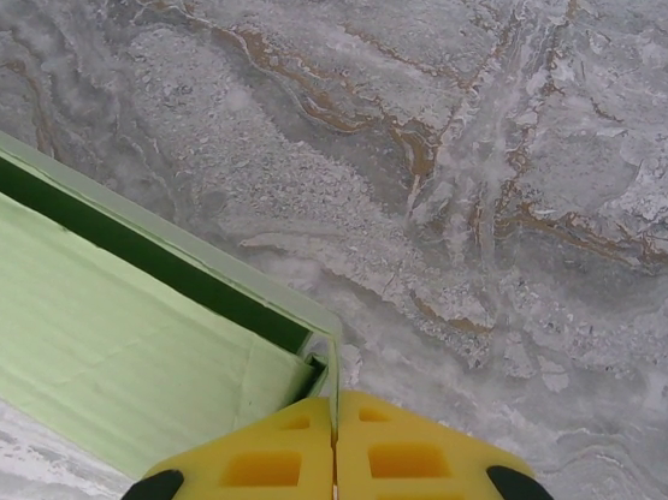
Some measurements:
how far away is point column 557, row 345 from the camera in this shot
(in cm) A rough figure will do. approximately 21 cm
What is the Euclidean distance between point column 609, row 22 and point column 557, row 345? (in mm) approximately 180 mm
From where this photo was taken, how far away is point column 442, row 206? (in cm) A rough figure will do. approximately 23 cm
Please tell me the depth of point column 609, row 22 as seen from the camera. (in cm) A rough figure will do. approximately 25 cm
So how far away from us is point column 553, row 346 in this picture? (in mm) approximately 213 mm
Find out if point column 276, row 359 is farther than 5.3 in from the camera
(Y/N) N
